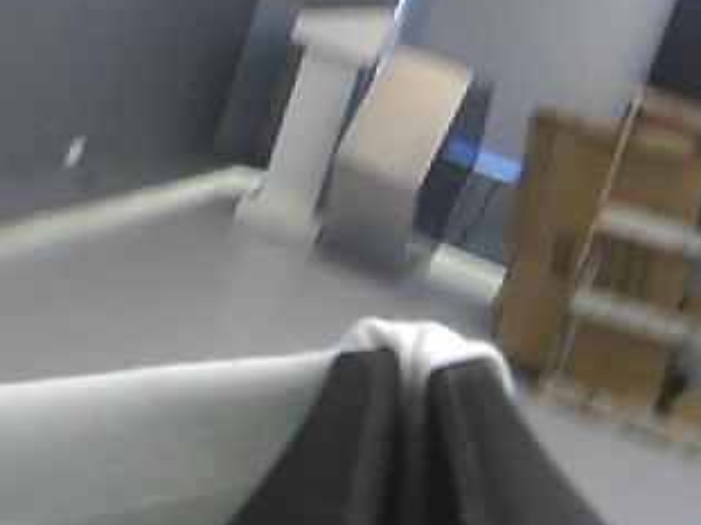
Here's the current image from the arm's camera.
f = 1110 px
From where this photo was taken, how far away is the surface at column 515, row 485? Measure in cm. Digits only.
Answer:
9.1
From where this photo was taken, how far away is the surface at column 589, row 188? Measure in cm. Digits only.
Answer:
389.7
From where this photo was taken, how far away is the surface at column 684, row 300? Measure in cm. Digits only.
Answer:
371.4
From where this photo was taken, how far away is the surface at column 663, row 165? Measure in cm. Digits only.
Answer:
397.5
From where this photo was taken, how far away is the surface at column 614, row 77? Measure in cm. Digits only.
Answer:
496.0
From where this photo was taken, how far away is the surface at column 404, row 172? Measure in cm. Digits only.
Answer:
446.5
